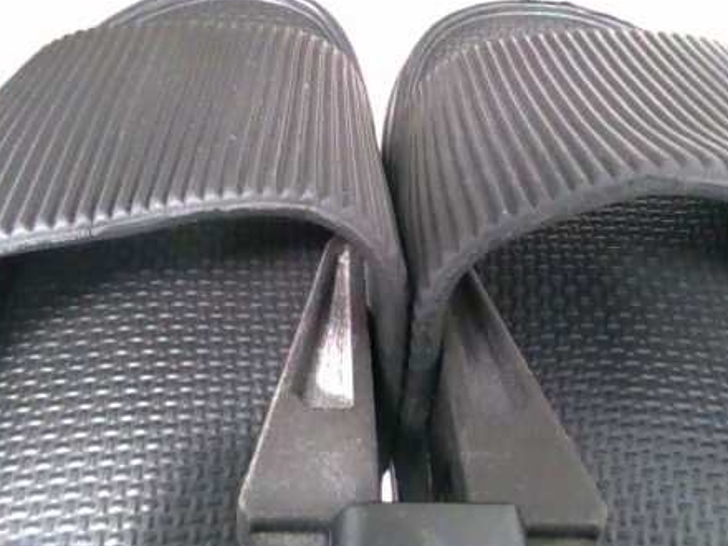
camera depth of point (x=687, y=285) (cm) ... 13.2
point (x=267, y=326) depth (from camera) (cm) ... 11.8
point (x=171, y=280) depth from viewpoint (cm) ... 12.5
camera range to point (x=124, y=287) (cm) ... 12.0
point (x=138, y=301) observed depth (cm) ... 12.1
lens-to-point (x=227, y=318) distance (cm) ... 12.1
